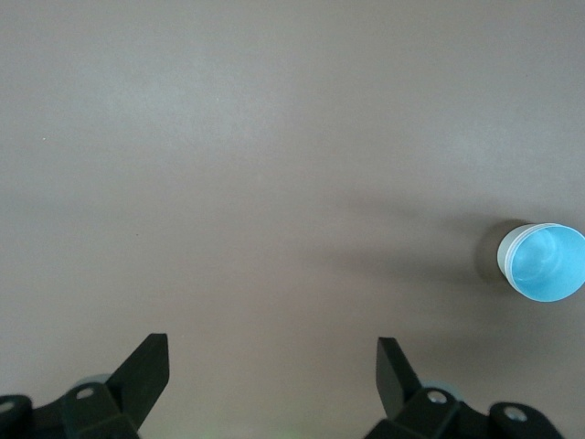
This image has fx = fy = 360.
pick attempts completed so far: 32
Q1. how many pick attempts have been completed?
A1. 32 pick attempts

Q2. Is the spot at pixel column 268, row 217 nearer the camera than the spot at pixel column 143, row 383 is? Return a boolean.
A2. False

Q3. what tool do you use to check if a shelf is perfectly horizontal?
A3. a spirit level

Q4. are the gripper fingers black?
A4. yes, they're black

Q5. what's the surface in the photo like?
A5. plain, smooth and light grey

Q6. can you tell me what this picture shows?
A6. a white cup or bowl with a light blue inside sits on a plain greyish surface, with two black gripper fingers poking in at the bottom.

Q7. what depth is the spot at pixel column 474, row 361 at
No need to be exact.
A7. 0.61 meters

